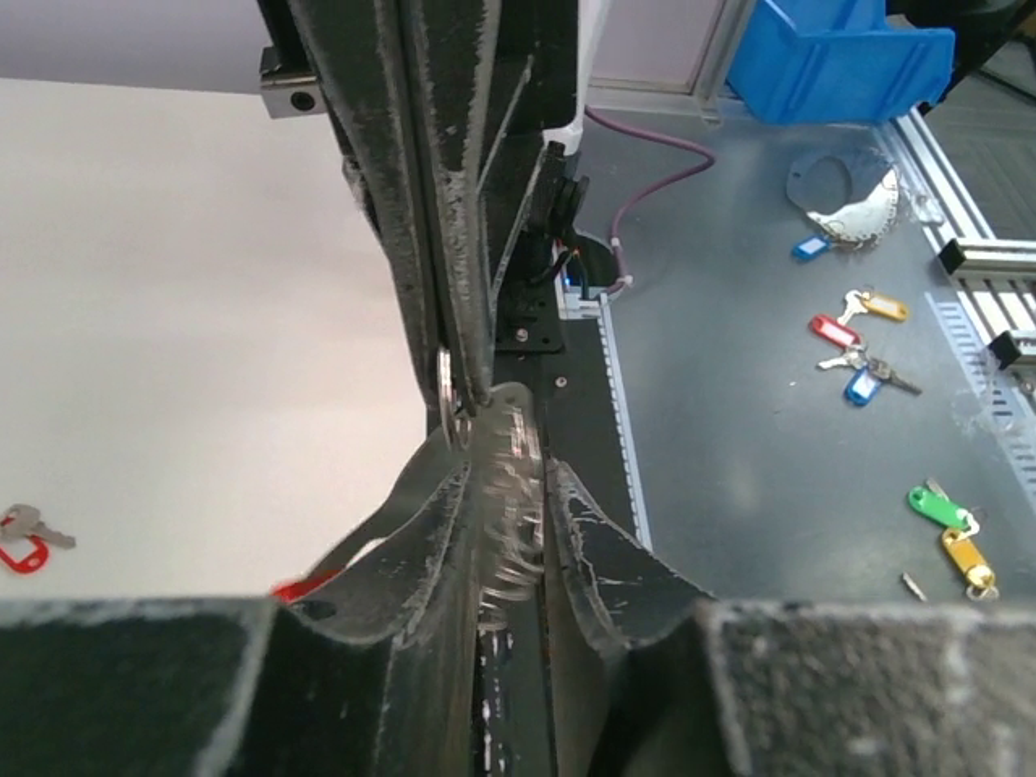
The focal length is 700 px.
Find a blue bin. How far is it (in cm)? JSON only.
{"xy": [839, 55], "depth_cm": 75.1}
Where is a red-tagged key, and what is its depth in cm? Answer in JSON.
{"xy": [21, 539], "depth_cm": 45.8}
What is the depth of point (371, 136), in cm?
12.2
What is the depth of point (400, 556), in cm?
9.3
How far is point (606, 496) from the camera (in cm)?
52.6
